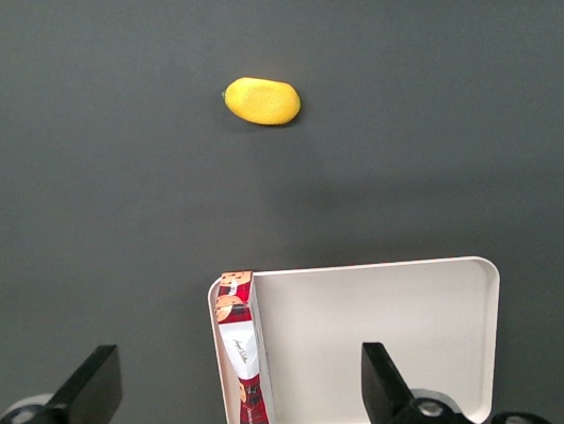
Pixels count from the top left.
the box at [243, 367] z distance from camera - 47.0 centimetres
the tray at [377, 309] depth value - 55.4 centimetres
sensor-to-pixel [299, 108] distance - 47.0 centimetres
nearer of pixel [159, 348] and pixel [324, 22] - pixel [324, 22]
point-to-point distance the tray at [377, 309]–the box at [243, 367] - 19.7 centimetres
